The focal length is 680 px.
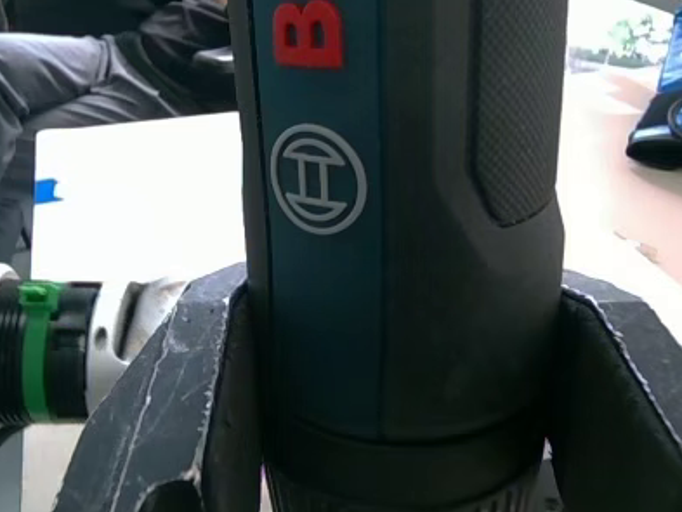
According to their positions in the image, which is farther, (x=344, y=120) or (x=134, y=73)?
(x=134, y=73)

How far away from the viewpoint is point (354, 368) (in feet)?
0.247

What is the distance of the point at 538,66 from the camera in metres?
0.064

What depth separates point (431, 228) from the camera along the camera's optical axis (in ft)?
0.218

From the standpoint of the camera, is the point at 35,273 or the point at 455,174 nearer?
the point at 455,174

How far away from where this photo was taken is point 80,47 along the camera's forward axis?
1.318m

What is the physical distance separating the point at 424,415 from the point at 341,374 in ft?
0.034

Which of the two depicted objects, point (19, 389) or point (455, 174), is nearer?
point (455, 174)

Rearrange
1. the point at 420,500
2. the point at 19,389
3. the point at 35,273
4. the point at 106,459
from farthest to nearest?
the point at 35,273
the point at 19,389
the point at 420,500
the point at 106,459

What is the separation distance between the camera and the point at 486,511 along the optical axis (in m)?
0.084

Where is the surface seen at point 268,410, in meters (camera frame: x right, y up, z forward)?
(-0.009, -0.019, 0.087)

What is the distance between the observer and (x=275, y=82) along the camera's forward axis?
67mm

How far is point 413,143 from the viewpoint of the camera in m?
0.063

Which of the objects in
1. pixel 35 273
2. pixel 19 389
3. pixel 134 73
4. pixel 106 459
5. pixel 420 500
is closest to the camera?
pixel 106 459

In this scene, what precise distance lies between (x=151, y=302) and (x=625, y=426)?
22.1 centimetres

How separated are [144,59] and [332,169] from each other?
1.440 m

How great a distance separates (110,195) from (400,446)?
482 mm

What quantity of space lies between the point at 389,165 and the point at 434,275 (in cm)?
1.2

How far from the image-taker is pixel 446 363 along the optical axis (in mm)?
73

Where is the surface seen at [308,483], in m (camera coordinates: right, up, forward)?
(-0.004, -0.028, 0.086)

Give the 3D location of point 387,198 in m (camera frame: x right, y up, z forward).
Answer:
(0.005, 0.006, 0.065)

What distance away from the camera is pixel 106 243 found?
0.460 metres
